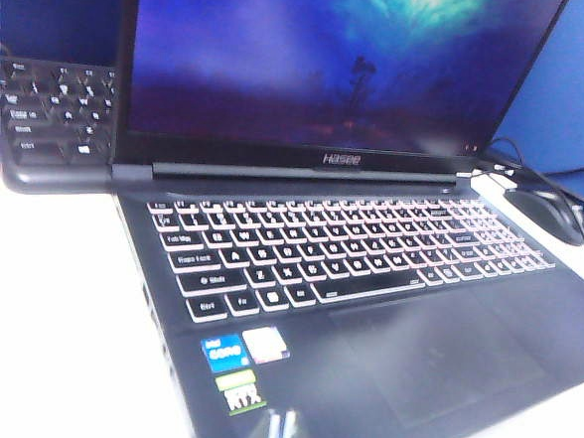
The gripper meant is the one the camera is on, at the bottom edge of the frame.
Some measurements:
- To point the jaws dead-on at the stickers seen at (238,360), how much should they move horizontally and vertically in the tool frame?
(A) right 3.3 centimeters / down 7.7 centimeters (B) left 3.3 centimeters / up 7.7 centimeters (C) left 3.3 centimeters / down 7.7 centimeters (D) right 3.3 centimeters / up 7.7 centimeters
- (C)
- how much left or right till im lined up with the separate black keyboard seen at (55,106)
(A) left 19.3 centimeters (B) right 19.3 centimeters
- (A)
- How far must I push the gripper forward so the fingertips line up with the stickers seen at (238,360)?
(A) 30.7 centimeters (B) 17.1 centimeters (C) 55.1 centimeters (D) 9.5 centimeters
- (D)
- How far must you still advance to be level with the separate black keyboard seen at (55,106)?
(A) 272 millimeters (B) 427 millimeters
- (A)
